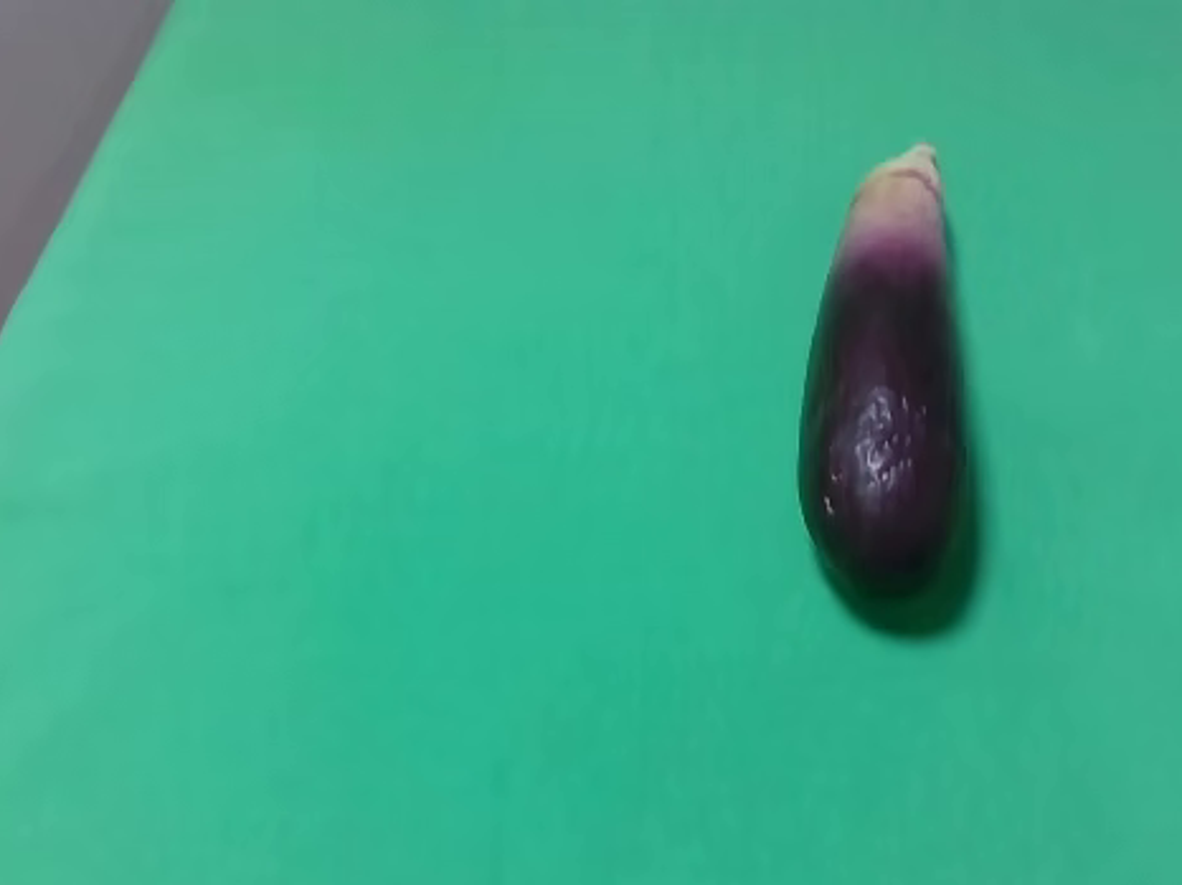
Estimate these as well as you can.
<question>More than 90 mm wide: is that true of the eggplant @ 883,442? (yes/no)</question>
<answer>No.</answer>
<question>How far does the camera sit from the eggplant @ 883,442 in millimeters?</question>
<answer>389 mm.</answer>
